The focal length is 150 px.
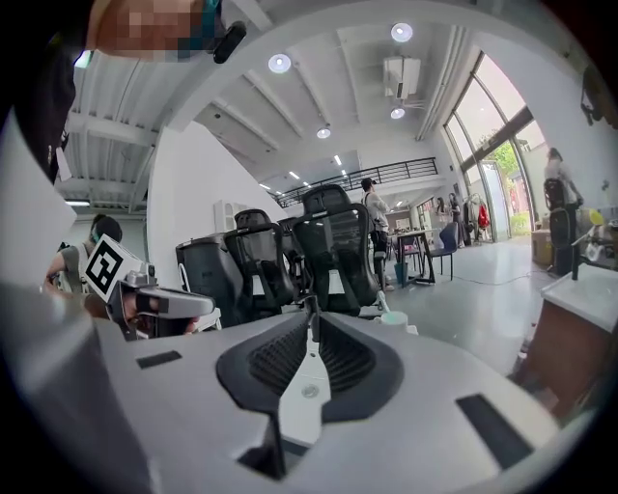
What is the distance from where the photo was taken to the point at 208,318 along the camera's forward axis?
0.736m

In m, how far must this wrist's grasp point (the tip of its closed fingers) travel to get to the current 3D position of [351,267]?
0.851

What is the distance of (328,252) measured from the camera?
0.960m

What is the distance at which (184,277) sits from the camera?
82.2 centimetres

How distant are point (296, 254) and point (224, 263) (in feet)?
2.615

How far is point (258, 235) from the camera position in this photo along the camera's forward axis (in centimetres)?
104.2

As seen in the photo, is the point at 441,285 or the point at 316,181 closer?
the point at 441,285

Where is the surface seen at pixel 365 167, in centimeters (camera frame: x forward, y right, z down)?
(532.9, 215.8, -310.9)

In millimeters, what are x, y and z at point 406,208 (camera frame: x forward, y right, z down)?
(5754, 4180, -1557)

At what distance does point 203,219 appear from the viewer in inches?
85.71

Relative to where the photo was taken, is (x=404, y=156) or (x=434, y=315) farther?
(x=404, y=156)

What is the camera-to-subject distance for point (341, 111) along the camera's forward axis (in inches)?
168.95

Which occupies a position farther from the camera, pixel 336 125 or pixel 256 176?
pixel 256 176

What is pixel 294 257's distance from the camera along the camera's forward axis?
1.679 metres

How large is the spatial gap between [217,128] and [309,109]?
3566mm

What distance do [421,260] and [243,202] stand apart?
3.868 metres

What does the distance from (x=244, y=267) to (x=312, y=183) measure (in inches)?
256.89

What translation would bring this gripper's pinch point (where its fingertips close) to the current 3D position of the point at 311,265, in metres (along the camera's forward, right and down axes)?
(0.932, 0.000, 0.107)

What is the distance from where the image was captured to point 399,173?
4.930 meters

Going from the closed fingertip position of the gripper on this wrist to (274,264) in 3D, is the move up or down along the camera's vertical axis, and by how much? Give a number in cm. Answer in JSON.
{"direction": "down", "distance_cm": 11.1}

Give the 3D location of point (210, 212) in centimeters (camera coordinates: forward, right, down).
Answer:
(233.1, -188.8, -57.2)

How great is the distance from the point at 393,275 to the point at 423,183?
4573 millimetres

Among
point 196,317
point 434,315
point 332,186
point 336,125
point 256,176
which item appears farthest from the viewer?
point 256,176

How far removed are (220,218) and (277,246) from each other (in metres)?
2.121

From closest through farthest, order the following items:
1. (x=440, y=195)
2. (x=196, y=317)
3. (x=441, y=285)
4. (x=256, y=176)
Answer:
(x=196, y=317) → (x=441, y=285) → (x=440, y=195) → (x=256, y=176)

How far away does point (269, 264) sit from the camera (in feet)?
3.604

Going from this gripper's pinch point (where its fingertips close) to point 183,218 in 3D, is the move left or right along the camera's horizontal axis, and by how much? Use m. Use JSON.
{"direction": "left", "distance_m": 1.986}
